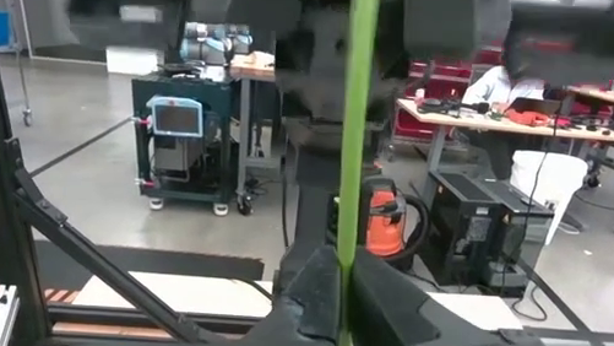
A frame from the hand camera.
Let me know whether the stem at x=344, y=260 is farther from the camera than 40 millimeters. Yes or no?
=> Yes
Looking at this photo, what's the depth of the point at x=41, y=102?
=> 4821 millimeters
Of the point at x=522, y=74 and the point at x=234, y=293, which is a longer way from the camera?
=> The point at x=234, y=293
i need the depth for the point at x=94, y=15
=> 143 millimeters
